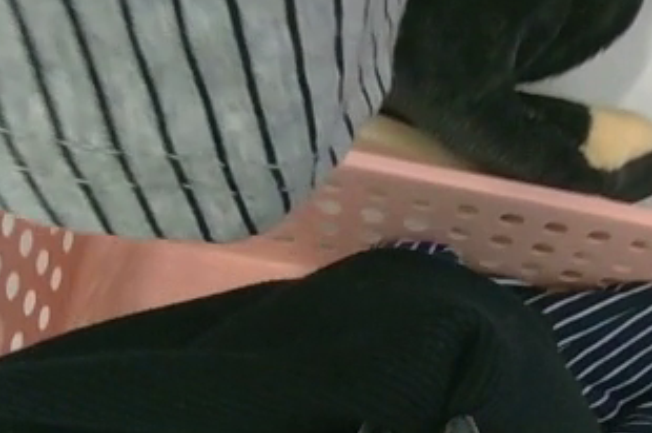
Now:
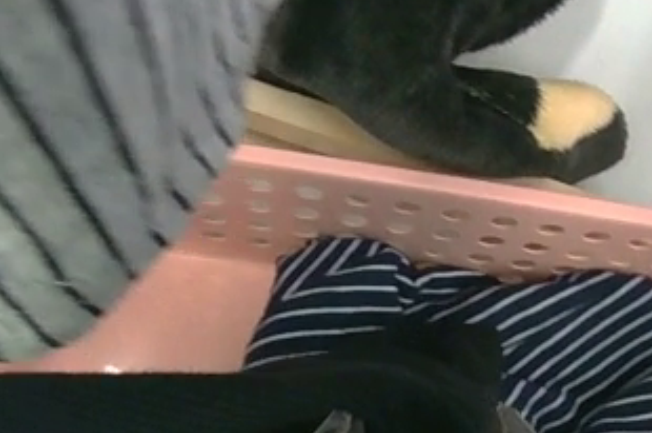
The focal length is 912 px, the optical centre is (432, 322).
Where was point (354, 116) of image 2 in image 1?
[423, 124]
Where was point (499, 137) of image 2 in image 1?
[553, 153]
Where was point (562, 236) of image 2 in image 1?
[609, 244]
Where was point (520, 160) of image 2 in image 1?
[572, 176]
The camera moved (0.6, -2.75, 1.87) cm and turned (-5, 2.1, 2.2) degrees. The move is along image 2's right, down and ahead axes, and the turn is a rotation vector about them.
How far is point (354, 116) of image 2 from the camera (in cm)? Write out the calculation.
In image 1: (423, 124)
Lens distortion: small
Without the rotation = (423, 124) rotated by (5, -2.1, -2.2) degrees = (380, 40)
Parallax in y = 40 - 116 = -76 px
Pixels from centre = 40 - 322 = -282 px
Depth = (focal length · move down - pixels from centre · move ahead) / parallax = (912 · (-2.75) - (-282) · 1.87) / (-76) = (-2508 - (-527.34)) / (-76) = -1980.66 / (-76) = 26.1 cm
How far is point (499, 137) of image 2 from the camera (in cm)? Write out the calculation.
In image 1: (553, 153)
Lens distortion: small
Without the rotation = (553, 153) rotated by (5, -2.1, -2.2) degrees = (513, 66)
Parallax in y = 66 - 137 = -71 px
Pixels from centre = 66 - 322 = -256 px
Depth = (focal length · move down - pixels from centre · move ahead) / parallax = (912 · (-2.75) - (-256) · 1.87) / (-71) = (-2508 - (-478.72)) / (-71) = -2029.28 / (-71) = 28.6 cm
